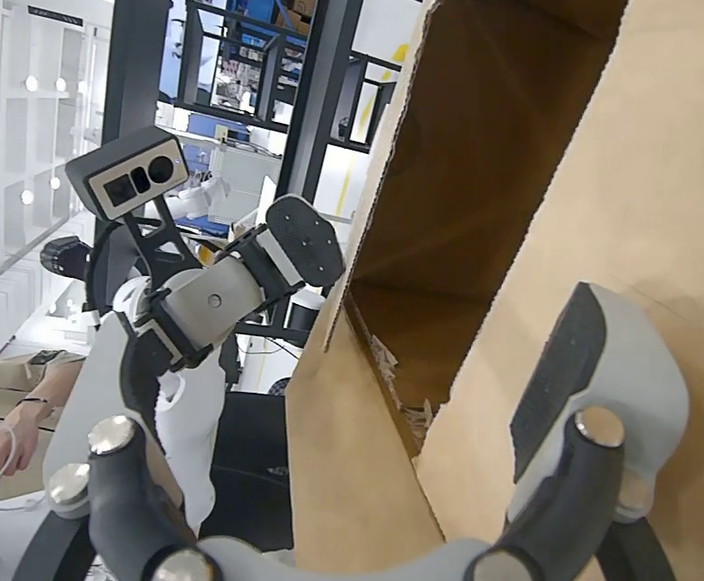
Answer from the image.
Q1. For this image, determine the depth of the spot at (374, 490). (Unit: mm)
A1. 216 mm

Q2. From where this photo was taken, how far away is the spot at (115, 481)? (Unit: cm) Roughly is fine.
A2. 7 cm

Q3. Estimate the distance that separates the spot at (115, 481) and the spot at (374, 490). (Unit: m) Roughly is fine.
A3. 0.17 m

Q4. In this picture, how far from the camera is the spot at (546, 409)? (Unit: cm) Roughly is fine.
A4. 8 cm

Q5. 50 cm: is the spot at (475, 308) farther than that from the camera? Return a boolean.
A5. false

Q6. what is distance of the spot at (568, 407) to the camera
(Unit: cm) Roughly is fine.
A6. 7 cm

